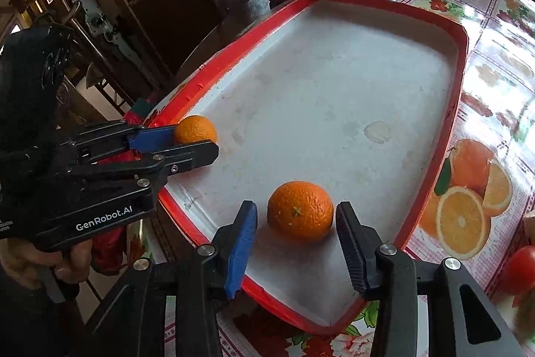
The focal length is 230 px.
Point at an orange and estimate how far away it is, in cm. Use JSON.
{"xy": [300, 211], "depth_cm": 10.9}
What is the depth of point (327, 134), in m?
0.165
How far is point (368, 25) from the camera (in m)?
0.231
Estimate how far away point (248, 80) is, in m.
0.216
